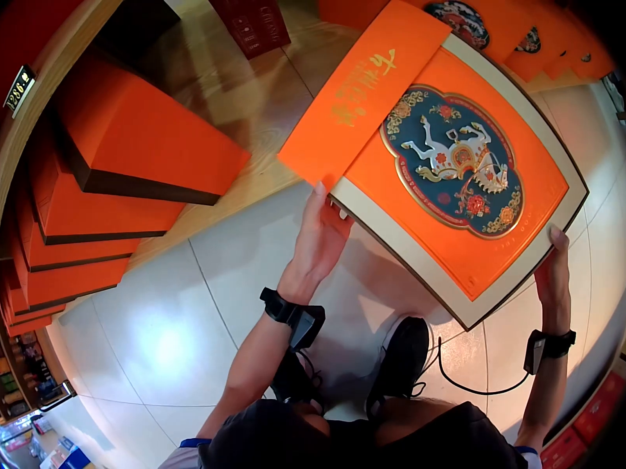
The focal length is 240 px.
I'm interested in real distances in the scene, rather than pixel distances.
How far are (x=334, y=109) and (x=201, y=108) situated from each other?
12.90 inches

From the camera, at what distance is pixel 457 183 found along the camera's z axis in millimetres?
228

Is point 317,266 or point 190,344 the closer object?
point 317,266

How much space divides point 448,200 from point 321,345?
422 mm

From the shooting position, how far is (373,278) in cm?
49.9

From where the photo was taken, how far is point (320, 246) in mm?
318

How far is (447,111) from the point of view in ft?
0.67

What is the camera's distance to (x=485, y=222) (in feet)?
0.73

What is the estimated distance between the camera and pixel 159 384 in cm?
60.1

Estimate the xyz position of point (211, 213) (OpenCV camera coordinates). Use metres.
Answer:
(-0.186, -0.039, 0.415)

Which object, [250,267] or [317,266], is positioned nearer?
[317,266]

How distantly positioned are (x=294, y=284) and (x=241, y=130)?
0.967 feet

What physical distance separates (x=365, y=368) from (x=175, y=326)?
0.52 metres

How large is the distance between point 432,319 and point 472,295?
0.27m

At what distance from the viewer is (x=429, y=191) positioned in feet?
0.79

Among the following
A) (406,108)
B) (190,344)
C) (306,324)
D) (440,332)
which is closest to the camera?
(406,108)

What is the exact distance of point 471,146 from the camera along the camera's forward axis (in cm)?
20.7

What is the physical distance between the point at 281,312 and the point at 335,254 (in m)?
0.12

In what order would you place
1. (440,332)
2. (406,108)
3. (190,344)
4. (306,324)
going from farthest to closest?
(190,344), (440,332), (306,324), (406,108)

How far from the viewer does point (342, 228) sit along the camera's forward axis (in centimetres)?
36.1

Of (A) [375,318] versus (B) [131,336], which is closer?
(A) [375,318]

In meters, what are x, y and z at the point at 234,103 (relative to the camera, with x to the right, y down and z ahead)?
(-0.148, -0.258, 0.403)

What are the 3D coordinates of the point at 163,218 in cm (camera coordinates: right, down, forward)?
(-27.8, -3.0, 38.6)
